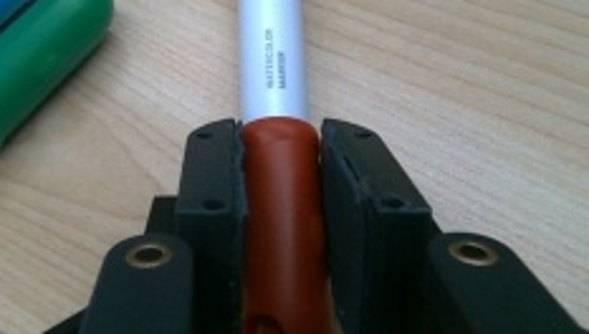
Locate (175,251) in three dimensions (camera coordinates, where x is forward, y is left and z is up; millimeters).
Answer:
(68, 15, -10)

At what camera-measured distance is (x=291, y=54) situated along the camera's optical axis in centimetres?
10.7

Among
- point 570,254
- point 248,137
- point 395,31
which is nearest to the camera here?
point 248,137

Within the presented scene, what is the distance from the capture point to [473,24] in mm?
146

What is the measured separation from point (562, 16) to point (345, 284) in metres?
0.108

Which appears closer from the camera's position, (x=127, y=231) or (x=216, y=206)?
(x=216, y=206)

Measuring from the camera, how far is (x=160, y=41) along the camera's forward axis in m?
0.134

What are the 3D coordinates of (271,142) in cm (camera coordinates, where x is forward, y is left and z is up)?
(9.5, 0.4, 0.4)

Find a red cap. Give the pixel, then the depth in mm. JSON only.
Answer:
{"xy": [284, 226], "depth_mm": 89}

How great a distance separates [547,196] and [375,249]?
0.222 feet

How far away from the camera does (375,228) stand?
0.074 meters

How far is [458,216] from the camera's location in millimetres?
122

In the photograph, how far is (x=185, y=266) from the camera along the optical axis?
0.066 metres

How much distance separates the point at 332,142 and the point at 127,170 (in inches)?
1.99

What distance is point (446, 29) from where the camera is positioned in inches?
5.68

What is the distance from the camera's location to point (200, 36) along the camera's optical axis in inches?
5.36

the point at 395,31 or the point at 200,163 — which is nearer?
the point at 200,163

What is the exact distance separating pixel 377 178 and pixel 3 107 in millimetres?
81
